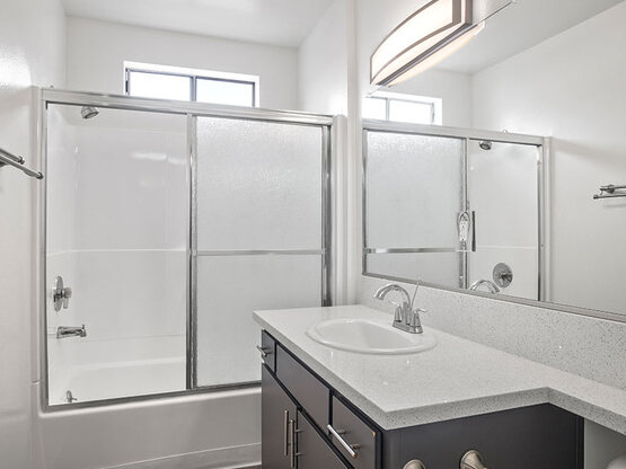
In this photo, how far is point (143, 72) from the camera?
3.28m

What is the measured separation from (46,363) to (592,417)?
2.24 m

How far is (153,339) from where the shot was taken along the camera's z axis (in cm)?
314

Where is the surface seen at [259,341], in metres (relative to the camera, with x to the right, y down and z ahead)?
(-0.29, 0.60, 2.46)

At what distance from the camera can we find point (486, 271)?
1524 millimetres

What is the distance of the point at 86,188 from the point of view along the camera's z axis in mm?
2956

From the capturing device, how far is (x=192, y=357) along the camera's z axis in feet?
7.68

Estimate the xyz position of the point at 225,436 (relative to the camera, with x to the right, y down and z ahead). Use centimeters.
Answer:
(-46, 107, 233)

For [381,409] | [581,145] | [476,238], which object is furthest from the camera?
[476,238]

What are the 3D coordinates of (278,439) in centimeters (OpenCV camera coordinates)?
(-14, 81, 173)

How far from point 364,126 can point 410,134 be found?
1.34 ft

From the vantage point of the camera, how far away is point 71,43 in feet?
9.83

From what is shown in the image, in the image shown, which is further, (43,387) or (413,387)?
(43,387)

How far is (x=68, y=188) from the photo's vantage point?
2.72 meters

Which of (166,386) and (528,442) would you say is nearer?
(528,442)

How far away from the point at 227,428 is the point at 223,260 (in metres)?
0.89

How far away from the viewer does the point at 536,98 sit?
1.28 m

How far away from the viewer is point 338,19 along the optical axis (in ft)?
8.60

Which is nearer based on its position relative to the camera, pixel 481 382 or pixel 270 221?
pixel 481 382

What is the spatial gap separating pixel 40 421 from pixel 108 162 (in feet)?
5.41

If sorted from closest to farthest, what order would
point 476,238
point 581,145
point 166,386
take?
1. point 581,145
2. point 476,238
3. point 166,386

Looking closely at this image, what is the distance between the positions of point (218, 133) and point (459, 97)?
1306mm

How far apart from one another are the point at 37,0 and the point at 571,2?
7.55ft
